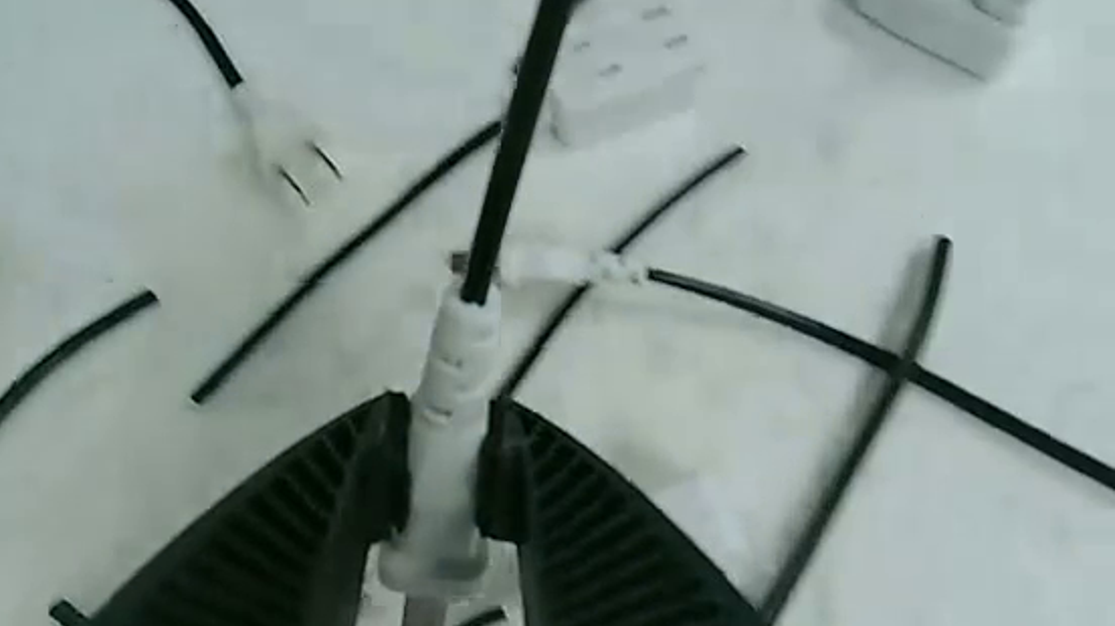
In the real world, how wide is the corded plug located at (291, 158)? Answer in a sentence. A gripper closing on the corded plug located at (291, 158) needs an opening of about 24 millimeters.
